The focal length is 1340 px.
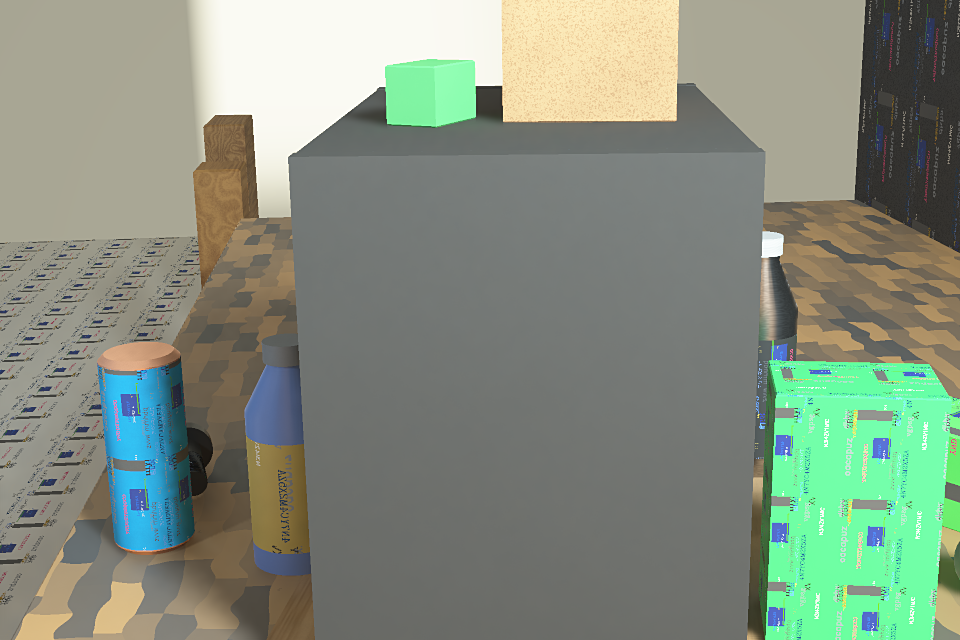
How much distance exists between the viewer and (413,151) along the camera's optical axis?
2.122ft

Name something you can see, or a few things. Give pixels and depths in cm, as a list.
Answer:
- box (852, 500): 73.0 cm
- bottle (278, 462): 83.5 cm

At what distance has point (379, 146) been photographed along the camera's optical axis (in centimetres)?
66.9

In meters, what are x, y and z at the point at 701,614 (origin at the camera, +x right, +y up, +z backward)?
(0.113, -0.151, -0.688)

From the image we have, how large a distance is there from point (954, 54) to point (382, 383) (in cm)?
128.3

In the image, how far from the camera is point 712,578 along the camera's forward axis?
0.68 metres

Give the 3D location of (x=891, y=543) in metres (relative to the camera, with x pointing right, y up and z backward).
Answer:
(0.225, -0.122, -0.733)

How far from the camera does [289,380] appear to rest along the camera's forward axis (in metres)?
0.83

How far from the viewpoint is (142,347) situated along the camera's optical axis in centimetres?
88.4

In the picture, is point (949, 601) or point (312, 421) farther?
point (949, 601)

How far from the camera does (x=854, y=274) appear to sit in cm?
161.1

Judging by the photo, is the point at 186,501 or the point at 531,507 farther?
the point at 186,501

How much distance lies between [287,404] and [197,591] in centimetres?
13.0

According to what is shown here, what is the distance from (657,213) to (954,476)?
382 mm

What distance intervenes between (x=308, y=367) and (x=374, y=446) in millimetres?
52

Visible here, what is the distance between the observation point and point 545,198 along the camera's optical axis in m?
0.64

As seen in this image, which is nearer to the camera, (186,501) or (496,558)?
(496,558)

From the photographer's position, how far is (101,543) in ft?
2.98
